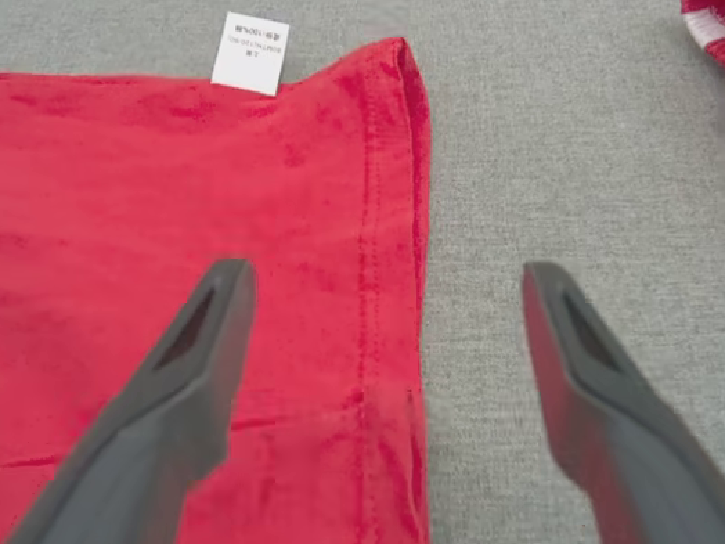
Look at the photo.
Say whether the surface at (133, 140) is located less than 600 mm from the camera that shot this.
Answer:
yep
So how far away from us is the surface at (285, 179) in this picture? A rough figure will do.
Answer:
243 mm
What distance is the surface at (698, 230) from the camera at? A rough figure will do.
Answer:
223 mm
